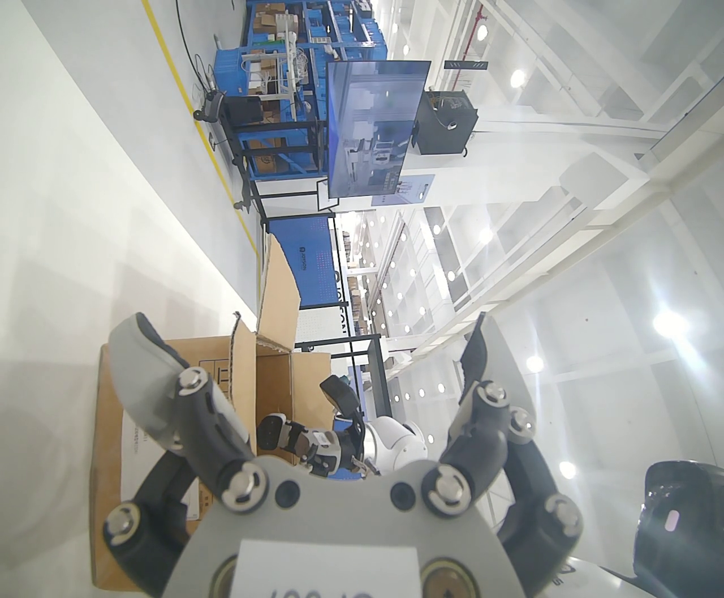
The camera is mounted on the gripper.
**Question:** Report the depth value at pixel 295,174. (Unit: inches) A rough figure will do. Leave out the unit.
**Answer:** 123

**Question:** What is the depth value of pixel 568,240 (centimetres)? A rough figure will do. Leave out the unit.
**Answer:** 390

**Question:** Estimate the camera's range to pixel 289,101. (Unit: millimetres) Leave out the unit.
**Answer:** 2663

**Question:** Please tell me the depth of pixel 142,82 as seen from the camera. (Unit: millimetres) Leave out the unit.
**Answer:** 1348

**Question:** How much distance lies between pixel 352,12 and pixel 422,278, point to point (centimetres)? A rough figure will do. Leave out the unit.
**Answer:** 451

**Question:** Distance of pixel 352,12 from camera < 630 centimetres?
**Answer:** yes

